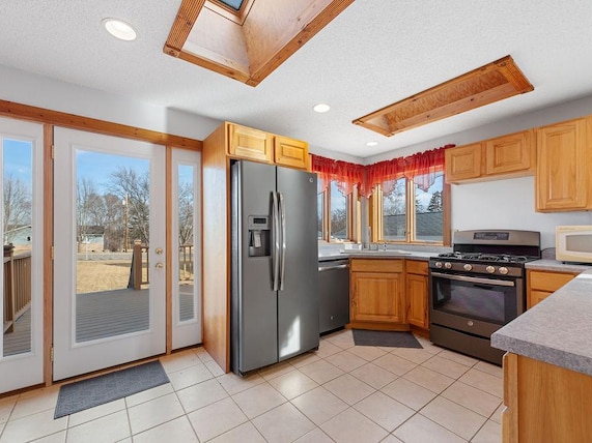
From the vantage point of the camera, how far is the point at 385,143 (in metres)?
3.81

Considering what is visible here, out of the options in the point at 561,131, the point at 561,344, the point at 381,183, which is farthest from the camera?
the point at 381,183

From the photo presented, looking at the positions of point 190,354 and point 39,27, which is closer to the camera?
point 39,27

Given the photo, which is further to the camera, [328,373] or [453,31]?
[328,373]

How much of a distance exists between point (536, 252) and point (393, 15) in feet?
8.71

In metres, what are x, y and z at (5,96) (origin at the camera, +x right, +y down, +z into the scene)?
(-2.14, -0.92, 2.06)

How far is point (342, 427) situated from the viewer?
1.75 m

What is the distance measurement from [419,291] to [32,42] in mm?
3918

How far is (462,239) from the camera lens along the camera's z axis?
3.29 m

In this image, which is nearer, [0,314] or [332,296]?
[0,314]

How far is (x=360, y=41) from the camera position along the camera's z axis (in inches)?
70.3

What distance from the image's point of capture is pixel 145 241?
105 inches

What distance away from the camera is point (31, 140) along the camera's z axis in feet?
7.12

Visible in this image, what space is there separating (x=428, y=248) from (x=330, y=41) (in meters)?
2.90

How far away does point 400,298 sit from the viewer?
3300 mm

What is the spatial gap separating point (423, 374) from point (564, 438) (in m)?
1.91

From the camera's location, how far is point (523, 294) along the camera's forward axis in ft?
7.85

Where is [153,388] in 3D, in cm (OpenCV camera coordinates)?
(-111, 131, 218)

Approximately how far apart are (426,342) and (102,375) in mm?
3145

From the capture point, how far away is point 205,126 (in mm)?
2996

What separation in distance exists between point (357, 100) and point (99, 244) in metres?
2.67

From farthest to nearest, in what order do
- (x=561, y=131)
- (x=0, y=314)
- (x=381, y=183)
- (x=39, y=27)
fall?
(x=381, y=183), (x=561, y=131), (x=0, y=314), (x=39, y=27)

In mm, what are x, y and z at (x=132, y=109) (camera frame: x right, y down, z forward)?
(-1510, -1037, 2577)
